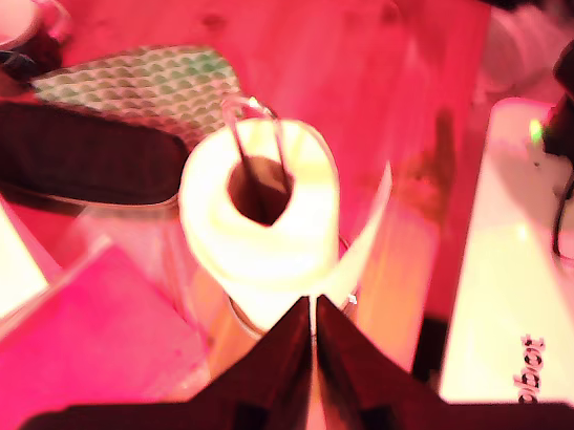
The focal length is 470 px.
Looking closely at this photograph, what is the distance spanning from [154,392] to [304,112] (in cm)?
33.8

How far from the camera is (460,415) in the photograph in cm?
5.5

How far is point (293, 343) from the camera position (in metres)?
0.103

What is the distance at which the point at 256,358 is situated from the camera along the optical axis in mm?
96

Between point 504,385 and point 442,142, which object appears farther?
point 442,142

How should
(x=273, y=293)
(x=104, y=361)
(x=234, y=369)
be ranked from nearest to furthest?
(x=234, y=369), (x=273, y=293), (x=104, y=361)

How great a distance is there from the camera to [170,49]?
0.540 metres

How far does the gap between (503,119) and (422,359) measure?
0.284 metres

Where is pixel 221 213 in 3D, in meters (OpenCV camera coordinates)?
(-0.037, -0.001, 0.272)

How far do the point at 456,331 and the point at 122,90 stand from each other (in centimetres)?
43.6

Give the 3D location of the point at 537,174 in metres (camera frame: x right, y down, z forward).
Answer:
(0.266, -0.043, 0.499)

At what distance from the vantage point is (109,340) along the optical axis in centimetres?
45.9

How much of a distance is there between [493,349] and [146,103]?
0.443 m

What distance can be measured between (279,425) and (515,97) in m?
0.561

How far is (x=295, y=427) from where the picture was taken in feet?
0.337

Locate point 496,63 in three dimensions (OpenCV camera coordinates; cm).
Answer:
(25.5, -18.5, 57.2)

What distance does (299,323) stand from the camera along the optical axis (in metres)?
0.112

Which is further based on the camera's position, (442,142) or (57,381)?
(442,142)

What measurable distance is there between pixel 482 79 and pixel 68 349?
53.8 centimetres

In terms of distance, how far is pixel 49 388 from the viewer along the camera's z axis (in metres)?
0.445

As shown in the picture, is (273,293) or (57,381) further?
(57,381)

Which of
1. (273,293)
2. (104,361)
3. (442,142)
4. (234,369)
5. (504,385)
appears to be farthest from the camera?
(442,142)

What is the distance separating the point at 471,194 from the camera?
50.2cm
